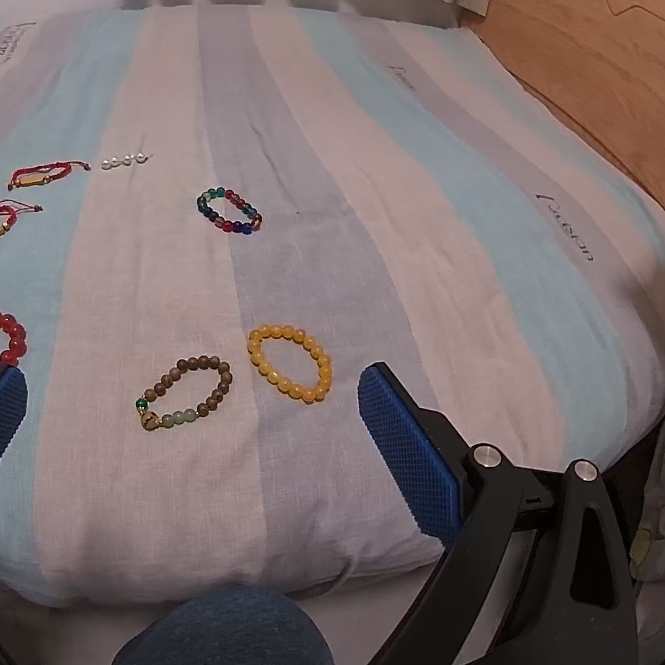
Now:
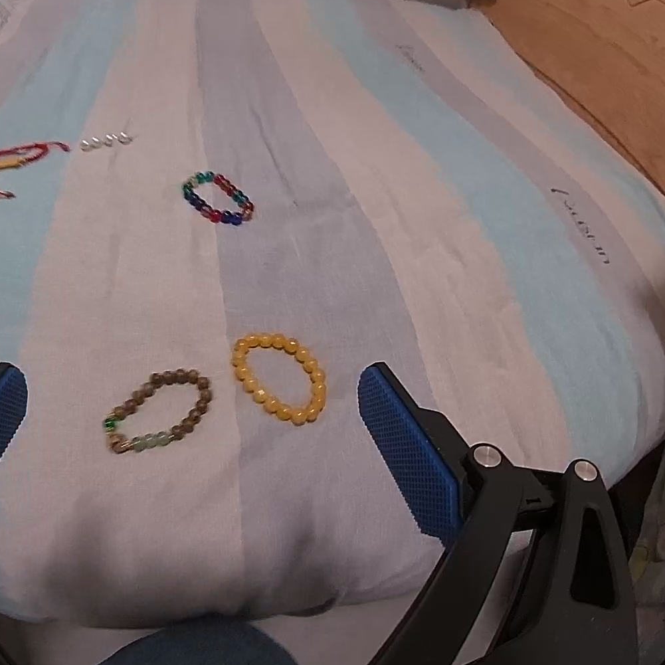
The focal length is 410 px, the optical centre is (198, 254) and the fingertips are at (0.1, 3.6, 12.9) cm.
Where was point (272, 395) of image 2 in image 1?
[285, 377]
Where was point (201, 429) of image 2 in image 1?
[223, 407]
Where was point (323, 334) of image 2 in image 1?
[326, 326]
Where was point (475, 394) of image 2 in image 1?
[474, 386]
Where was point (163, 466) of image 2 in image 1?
[190, 440]
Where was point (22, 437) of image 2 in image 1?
[59, 420]
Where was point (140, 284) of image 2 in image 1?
[161, 284]
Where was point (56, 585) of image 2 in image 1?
[89, 559]
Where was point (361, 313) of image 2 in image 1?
[359, 308]
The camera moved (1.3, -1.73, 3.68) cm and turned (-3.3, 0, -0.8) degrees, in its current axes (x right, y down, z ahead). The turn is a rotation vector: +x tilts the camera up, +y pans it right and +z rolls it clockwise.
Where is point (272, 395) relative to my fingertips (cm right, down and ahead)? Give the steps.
In image 1: (285, 377)
Lens distortion: small
Without the rotation = (285, 377) rotated by (3.3, 0, 0.8) degrees = (282, 353)
Disparity in y = 353 − 395 = -42 px
Pixels from centre = 353 − 254 = 99 px
Depth = (focal length × move down − pixels from centre × move ahead) ÷ disparity = (410 × (-1.73) − 99 × 3.68) ÷ (-42) = (-709.3 − 364.32) ÷ (-42) = -1073.62 ÷ (-42) = 25.6 cm
Right of the camera ≈ 4.9 cm
Down from the camera ≈ 9.3 cm
From the fingertips = (right, down, depth) − fingertips = (4.9, 9.3, 25.6) − (0.1, 3.6, 12.9) = (4.8, 5.7, 12.7) cm
Between the fingers? no
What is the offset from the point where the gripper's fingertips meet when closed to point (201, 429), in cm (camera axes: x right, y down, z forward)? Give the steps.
In image 1: (223, 407)
Lens distortion: too large to triangulate
Depth by eye ≈ 23.2 cm
Right of the camera ≈ 0.2 cm
Down from the camera ≈ 10.6 cm
From the fingertips = (right, down, depth) − fingertips = (0.2, 10.6, 23.2) − (0.1, 3.6, 12.9) = (0.1, 7.0, 10.3) cm
Between the fingers? no
